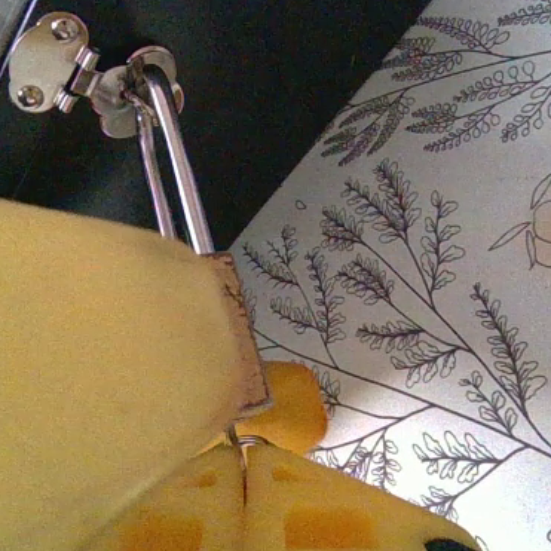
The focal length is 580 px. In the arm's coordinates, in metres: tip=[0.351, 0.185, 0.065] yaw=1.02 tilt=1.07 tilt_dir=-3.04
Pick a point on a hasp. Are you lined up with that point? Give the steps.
Hasp: pixel (54, 57)
Spot straight below the gripper: (417, 468)
Offset right in the image: about -0.030 m
Offset up in the image: about 0.086 m
Image right, in the arm's axes = (cos(yaw), sin(yaw)) = (cos(1.02), sin(1.02)) = (0.523, 0.852)
Image up, in the arm's axes = (-sin(yaw), cos(yaw)) = (-0.852, 0.523)
Move = offset right * image right + offset up * image up = -0.030 * (0.523, 0.852) + 0.086 * (-0.852, 0.523) = (-0.089, 0.019) m
Goal = tip + move = (0.351, 0.185) + (-0.089, 0.019) = (0.262, 0.204) m
Distance to move = sqrt((-0.089)^2 + 0.019^2) = 0.091 m
Lined up (within 0.02 m)? 0.091 >= 0.02, so no
